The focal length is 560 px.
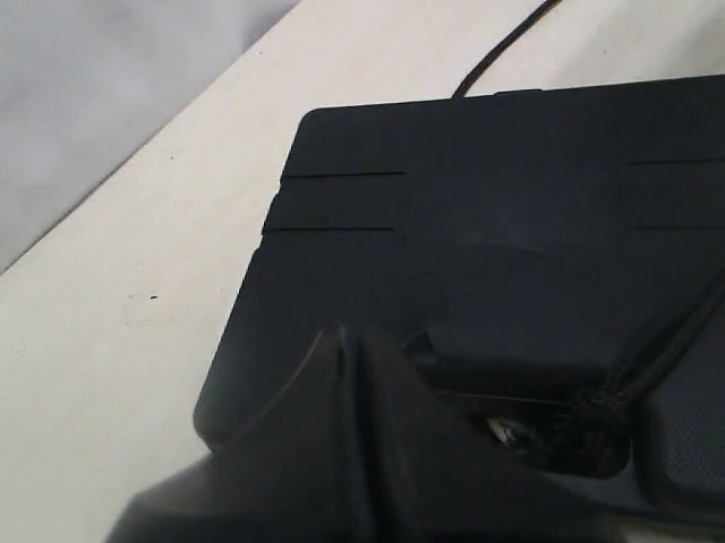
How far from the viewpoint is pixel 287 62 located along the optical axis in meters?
0.527

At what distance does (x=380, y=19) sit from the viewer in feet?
1.696

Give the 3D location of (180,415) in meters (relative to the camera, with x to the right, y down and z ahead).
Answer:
(-0.107, 0.101, 0.335)

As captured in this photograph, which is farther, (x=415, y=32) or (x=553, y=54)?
(x=415, y=32)

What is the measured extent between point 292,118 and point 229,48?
131 mm

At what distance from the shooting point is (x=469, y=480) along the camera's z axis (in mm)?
62

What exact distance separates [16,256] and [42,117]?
12.0 centimetres

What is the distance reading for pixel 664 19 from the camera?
39.9cm

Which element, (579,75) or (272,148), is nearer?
(579,75)

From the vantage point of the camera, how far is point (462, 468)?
0.212 feet

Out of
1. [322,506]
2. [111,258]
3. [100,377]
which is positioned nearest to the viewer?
[322,506]

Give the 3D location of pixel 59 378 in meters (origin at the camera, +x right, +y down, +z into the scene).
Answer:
(-0.205, 0.090, 0.384)

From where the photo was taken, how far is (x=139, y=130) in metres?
0.507

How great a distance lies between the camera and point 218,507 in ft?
0.173

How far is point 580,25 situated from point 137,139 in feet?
1.260

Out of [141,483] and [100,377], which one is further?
[100,377]

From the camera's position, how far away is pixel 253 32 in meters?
0.560

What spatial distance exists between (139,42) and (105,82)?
0.045 meters

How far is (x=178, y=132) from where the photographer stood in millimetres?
515

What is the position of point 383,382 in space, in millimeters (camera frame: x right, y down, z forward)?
(4, 22, 90)

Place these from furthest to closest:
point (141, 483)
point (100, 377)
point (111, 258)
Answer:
point (111, 258)
point (100, 377)
point (141, 483)

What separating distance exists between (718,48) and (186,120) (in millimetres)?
426

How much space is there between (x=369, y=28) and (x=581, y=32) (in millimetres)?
187
